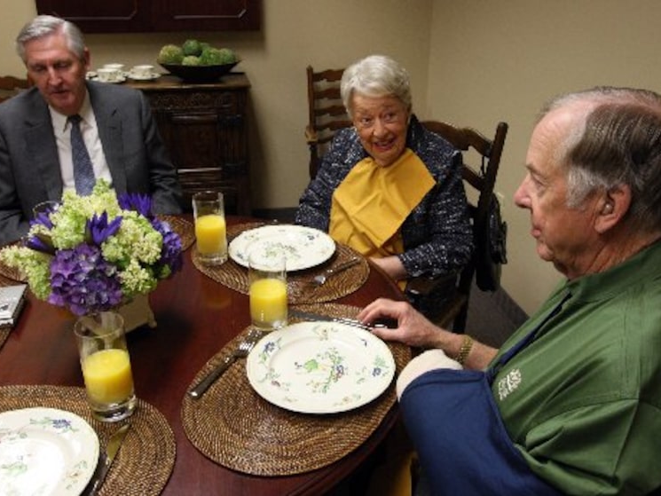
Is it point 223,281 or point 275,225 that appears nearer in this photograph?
point 223,281

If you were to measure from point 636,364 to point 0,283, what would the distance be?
1445 millimetres

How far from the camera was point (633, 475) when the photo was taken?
2.52ft

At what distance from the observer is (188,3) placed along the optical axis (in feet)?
11.1

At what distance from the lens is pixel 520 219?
2828 mm

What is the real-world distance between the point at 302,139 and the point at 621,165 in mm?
3154

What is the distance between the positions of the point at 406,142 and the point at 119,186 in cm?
112

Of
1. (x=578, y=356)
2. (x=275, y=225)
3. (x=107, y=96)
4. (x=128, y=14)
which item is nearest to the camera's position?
(x=578, y=356)

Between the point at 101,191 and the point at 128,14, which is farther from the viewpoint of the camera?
the point at 128,14

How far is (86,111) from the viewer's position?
2198 mm

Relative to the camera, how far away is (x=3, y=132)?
6.84 feet

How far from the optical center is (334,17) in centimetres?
361

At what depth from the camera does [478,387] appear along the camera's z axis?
107cm

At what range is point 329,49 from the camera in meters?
3.67

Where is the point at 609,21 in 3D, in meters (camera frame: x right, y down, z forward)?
(1.02, -0.83, 2.11)

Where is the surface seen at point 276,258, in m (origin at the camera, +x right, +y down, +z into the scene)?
(-0.15, 0.03, 1.60)

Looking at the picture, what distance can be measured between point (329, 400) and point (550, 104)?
2.16 feet

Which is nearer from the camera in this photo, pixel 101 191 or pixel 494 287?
pixel 101 191

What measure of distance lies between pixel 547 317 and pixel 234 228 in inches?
41.4

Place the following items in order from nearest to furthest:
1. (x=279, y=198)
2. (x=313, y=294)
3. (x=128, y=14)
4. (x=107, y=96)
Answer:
1. (x=313, y=294)
2. (x=107, y=96)
3. (x=128, y=14)
4. (x=279, y=198)

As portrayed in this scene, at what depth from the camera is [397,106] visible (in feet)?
6.01

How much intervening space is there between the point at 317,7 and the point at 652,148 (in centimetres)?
308

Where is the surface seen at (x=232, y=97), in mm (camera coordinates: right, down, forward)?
(-555, -850, 3280)
